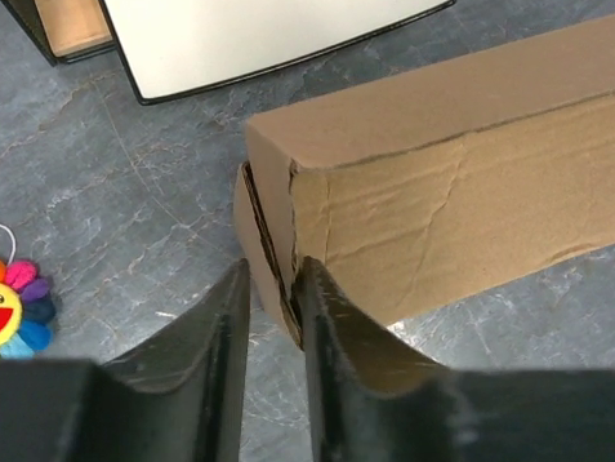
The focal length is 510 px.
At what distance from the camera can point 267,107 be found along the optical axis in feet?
1.116

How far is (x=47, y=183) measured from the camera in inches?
12.39

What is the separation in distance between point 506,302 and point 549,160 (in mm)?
215

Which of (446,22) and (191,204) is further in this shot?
(446,22)

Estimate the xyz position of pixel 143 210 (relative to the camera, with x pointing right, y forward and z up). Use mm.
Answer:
(-106, 323, 13)

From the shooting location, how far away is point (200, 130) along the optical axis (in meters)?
0.332

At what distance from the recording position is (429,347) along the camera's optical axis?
343 mm

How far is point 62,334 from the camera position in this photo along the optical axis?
309 mm

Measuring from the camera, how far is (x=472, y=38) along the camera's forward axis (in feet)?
1.205

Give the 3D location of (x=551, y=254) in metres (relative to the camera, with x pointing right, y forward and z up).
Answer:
(0.081, 0.173, -0.008)

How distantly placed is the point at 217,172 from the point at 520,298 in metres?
0.223

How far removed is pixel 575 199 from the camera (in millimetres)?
167

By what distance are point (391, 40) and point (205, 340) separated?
320 millimetres

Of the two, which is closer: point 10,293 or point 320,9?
point 10,293

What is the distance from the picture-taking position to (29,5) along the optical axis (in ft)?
0.949

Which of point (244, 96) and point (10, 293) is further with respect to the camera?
point (244, 96)

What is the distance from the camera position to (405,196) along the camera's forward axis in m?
0.155

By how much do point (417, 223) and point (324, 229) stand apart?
0.030 m

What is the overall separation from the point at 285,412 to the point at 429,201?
0.707 feet

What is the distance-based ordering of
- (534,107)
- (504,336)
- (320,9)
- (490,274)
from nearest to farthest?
(534,107)
(490,274)
(320,9)
(504,336)

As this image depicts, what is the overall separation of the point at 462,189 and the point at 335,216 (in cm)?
4.0

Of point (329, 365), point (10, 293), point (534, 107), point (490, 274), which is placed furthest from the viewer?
point (10, 293)

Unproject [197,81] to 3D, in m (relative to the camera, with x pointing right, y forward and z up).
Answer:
(-0.067, 0.301, 0.091)
